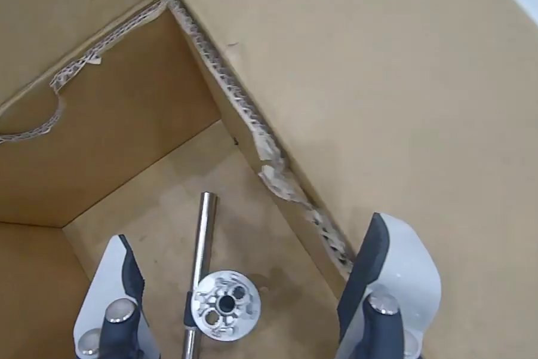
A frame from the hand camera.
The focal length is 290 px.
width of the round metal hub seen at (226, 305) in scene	58 mm
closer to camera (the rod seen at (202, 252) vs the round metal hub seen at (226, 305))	the round metal hub
